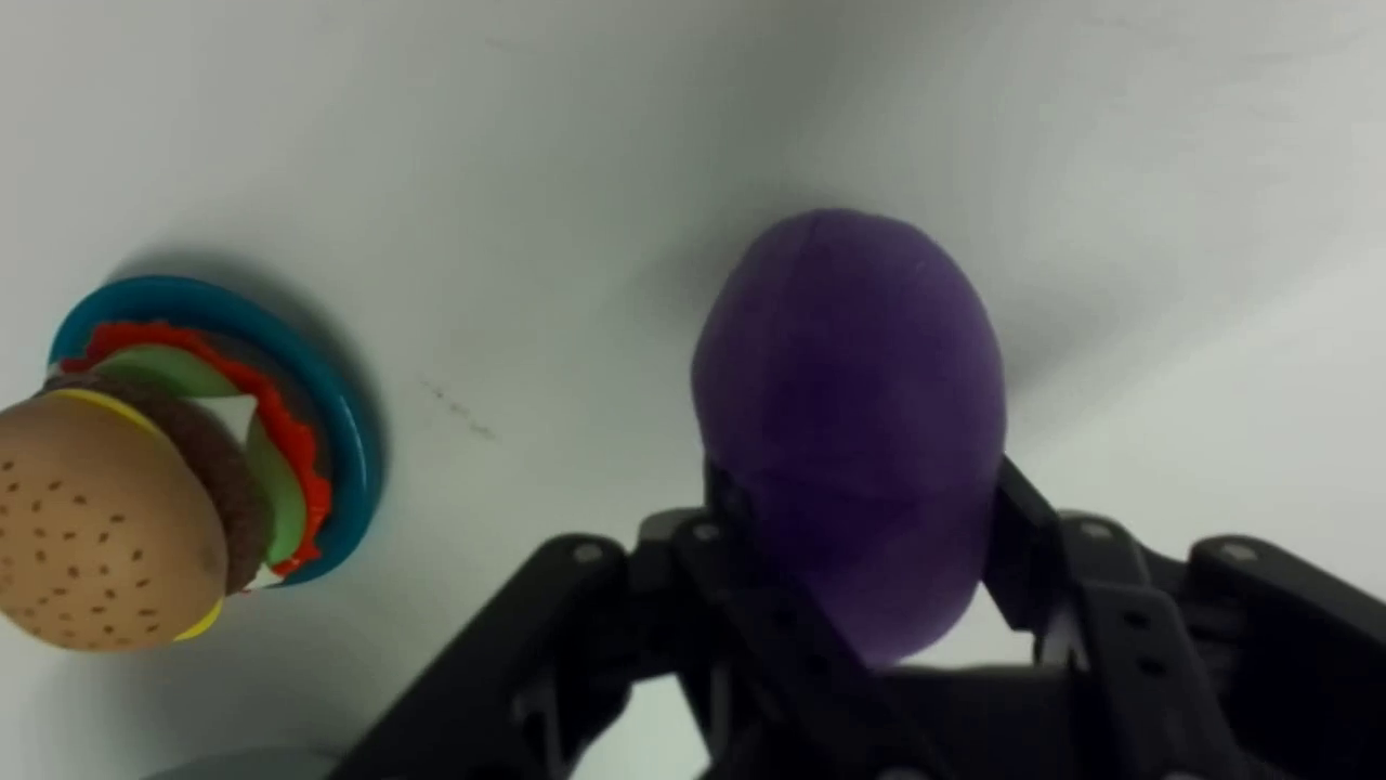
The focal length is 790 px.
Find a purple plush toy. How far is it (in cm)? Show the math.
Position in the image: (849, 388)
Endpoints: (750, 499), (997, 344)
Span in the image = √((997 − 750)² + (499 − 344)²) = 292 px
True span ≈ 5.3 cm
Distance from the camera = focal length × true span / span in the image = 790 × 5.3 / 292 = 14.3 cm
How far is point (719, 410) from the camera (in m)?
0.144
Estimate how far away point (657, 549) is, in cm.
12.8
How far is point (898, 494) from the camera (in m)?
0.132
